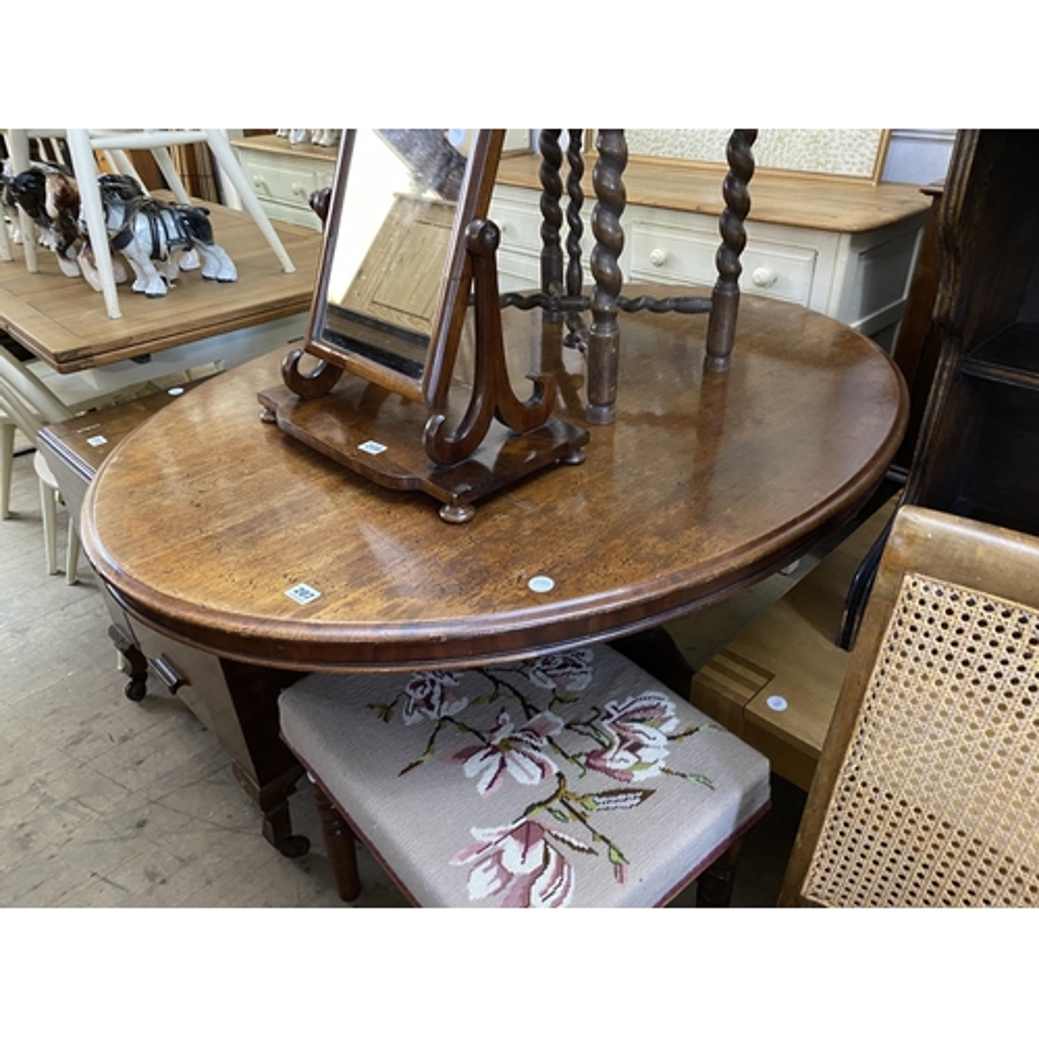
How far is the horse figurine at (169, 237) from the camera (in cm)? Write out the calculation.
Edges: (101, 187), (236, 280)
Actual size ≈ 37.2 cm
Size in the image = √((236 - 101)² + (280 - 187)²) = 164 px
Focal length ≈ 800 px
Depth = focal length × actual size / size in the image = 800 × 37.2 / 164 = 181.5 cm
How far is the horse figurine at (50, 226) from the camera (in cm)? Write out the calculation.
Edges: (0, 174), (81, 273)
Actual size ≈ 30.4 cm
Size in the image = √((81 - 0)² + (273 - 174)²) = 128 px
Depth = focal length × actual size / size in the image = 800 × 30.4 / 128 = 190.0 cm
